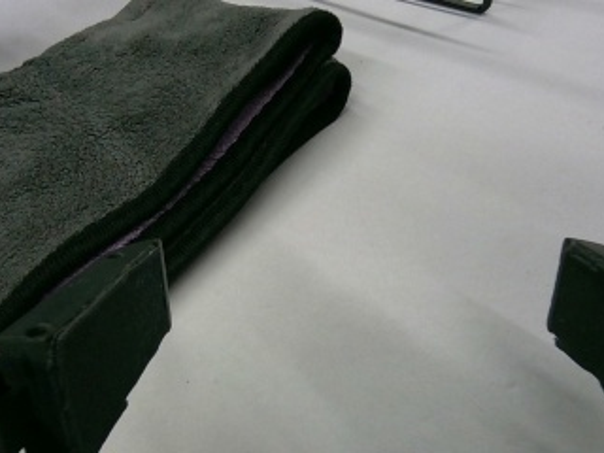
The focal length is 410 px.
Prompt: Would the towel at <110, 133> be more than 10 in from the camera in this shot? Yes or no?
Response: No.

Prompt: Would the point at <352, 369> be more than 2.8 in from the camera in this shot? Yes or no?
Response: Yes.

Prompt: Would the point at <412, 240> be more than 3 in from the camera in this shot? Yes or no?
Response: Yes.

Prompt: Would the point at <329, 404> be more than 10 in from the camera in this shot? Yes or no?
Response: No.

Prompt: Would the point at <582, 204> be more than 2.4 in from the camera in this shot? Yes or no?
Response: Yes.

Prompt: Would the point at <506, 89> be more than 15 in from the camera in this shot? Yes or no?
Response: No.

